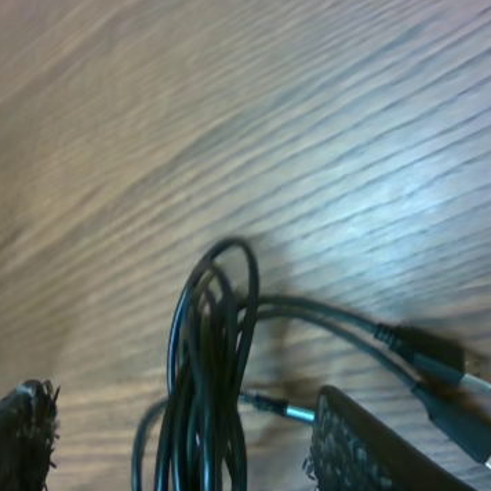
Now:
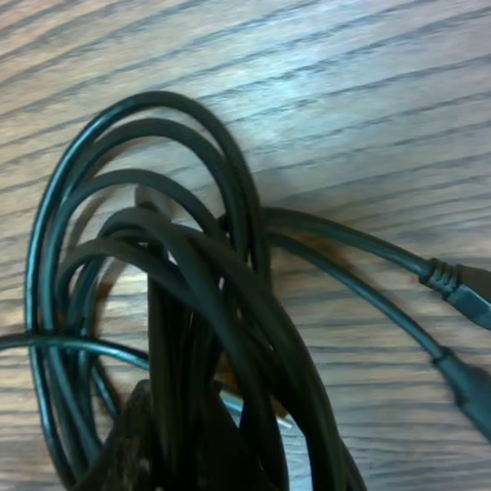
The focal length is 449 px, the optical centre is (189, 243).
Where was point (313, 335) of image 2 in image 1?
[338, 382]
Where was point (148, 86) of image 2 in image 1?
[214, 237]
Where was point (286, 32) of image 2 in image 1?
[287, 197]
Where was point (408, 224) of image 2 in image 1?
[384, 300]
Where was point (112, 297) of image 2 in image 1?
hidden
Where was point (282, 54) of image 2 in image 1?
[287, 209]
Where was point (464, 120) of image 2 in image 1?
[403, 232]
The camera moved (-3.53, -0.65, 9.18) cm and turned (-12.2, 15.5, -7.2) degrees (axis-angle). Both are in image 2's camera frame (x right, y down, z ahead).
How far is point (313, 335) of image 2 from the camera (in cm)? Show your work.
Same point in image 1: (338, 382)
Lens distortion: small
Corrected for the turn = (338, 382) rotated by (12.2, -15.5, 7.2) degrees = (197, 287)
Disparity in x = 197 - 313 = -116 px
Pixels from centre = 197 - 189 = 8 px
Depth = (focal length × move right - pixels from centre × move ahead) / disparity = (449 × (-3.53) - 8 × 9.18) / (-116) = (-1584.97 - 73.44) / (-116) = -1658.41 / (-116) = 14.3 cm
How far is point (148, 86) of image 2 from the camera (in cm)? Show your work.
Same point in image 1: (214, 237)
Lens distortion: small
Corrected for the turn = (214, 237) rotated by (12.2, -15.5, 7.2) degrees = (97, 134)
Disparity in x = 97 - 148 = -51 px
Pixels from centre = 97 - 189 = -92 px
Depth = (focal length × move right - pixels from centre × move ahead) / disparity = (449 × (-3.53) - (-92) × 9.18) / (-51) = (-1584.97 - (-844.56)) / (-51) = -740.41 / (-51) = 14.5 cm
